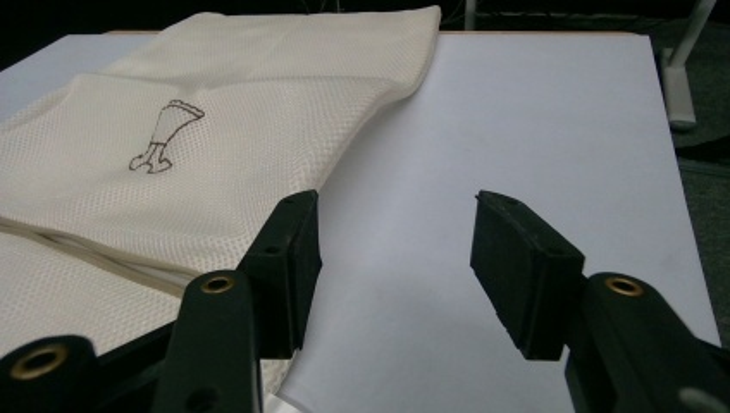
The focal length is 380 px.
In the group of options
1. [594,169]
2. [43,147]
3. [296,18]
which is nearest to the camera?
[594,169]

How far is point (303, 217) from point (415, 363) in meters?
0.120

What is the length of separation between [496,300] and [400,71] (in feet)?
0.950

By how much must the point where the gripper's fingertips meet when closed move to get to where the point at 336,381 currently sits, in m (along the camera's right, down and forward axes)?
(-0.022, 0.076, 0.063)

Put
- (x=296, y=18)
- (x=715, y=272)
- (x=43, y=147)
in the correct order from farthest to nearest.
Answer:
1. (x=715, y=272)
2. (x=296, y=18)
3. (x=43, y=147)

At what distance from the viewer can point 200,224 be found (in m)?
0.254

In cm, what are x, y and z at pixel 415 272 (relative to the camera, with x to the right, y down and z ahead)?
(2.9, 3.7, 20.9)

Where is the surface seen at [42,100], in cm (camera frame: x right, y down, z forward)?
(-33.1, -10.8, 38.1)

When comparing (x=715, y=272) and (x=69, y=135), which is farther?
(x=715, y=272)

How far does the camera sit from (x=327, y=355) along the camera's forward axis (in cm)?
18.4

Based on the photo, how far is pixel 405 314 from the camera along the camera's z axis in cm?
19.3

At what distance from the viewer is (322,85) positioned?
0.272 m

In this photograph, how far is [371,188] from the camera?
0.257 m

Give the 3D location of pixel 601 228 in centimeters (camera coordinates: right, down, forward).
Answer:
(13.4, 1.2, 21.0)

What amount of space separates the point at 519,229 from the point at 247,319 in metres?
0.058

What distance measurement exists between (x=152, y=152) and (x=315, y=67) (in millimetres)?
172

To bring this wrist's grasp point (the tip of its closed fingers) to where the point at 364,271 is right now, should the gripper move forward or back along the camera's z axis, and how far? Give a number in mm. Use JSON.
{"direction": "forward", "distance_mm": 102}

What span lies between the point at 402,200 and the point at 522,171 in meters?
0.082

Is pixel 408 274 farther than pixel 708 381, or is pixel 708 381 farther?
pixel 408 274

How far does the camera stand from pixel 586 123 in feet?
0.880

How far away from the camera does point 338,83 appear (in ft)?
0.886

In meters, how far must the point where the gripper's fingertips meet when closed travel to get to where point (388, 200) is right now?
0.135

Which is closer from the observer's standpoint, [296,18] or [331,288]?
[331,288]

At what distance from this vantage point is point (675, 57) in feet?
3.714

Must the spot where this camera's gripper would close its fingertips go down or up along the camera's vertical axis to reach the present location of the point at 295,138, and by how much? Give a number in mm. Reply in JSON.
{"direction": "up", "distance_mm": 50}

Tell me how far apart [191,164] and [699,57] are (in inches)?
59.04

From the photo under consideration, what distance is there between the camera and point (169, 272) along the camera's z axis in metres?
0.225
